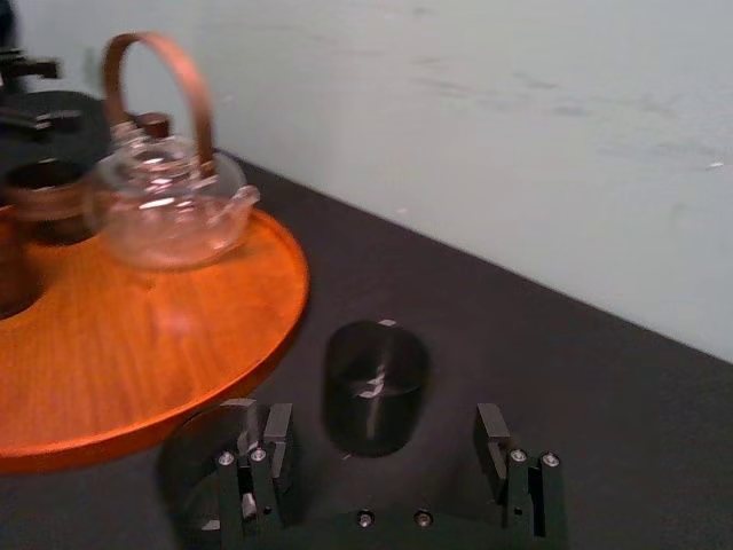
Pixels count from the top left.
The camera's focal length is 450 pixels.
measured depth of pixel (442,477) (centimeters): 27.4
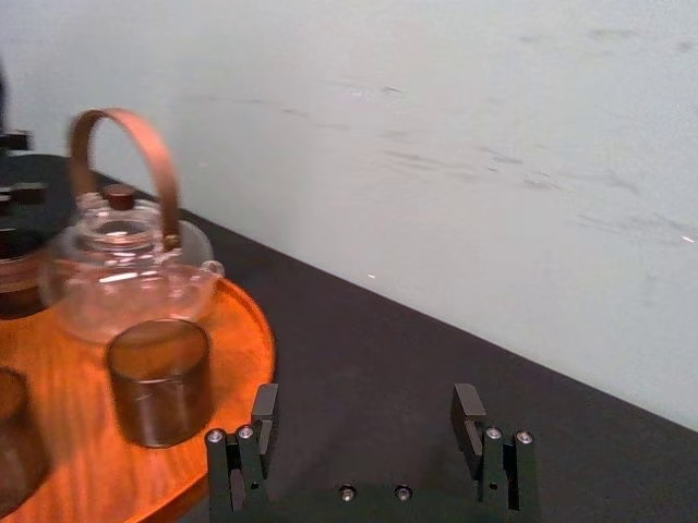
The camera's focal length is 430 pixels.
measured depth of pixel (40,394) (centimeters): 30.7
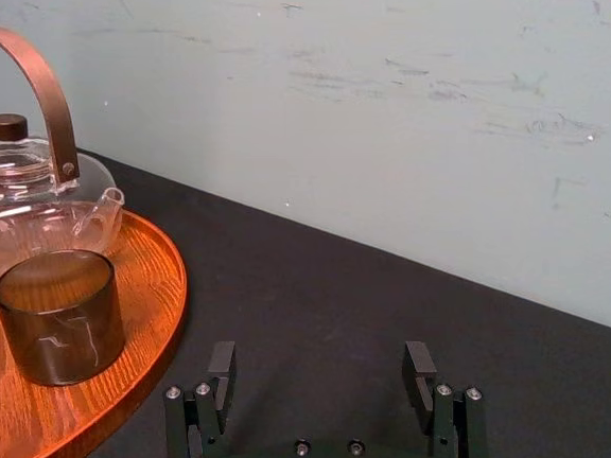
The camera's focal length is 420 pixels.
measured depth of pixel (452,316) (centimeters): 35.3
